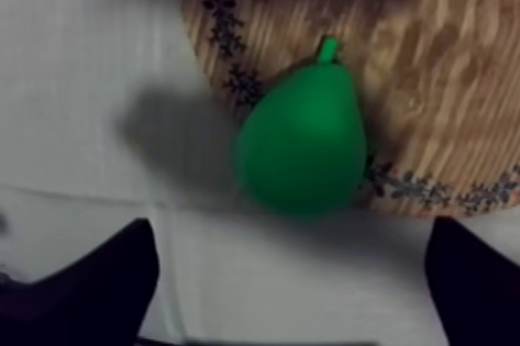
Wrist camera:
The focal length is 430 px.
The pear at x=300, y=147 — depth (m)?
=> 0.188 m
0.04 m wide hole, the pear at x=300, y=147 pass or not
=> no
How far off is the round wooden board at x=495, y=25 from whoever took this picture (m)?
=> 0.224 m
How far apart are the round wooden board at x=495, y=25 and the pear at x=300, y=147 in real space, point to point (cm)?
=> 13.6 cm
